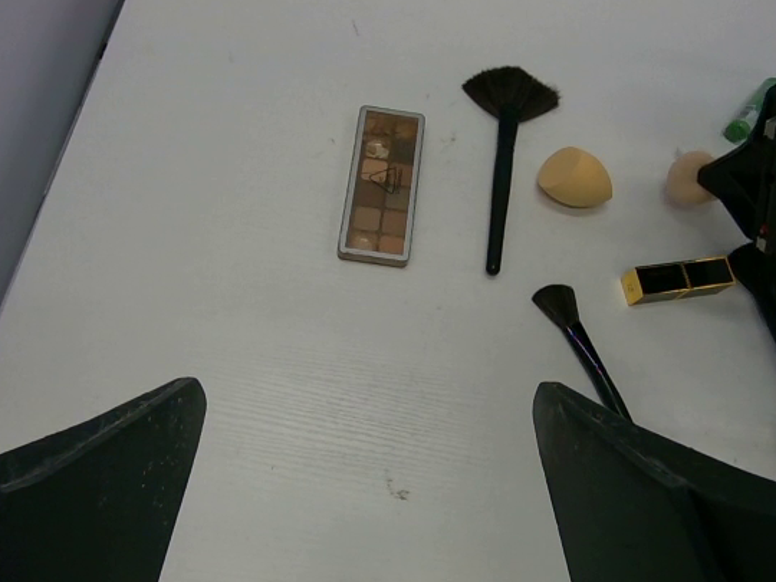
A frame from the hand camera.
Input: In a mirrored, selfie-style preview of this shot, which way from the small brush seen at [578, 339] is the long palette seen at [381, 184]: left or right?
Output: right
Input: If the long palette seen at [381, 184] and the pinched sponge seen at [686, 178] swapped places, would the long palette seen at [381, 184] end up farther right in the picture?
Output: yes
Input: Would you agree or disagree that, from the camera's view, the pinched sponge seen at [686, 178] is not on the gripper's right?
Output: disagree
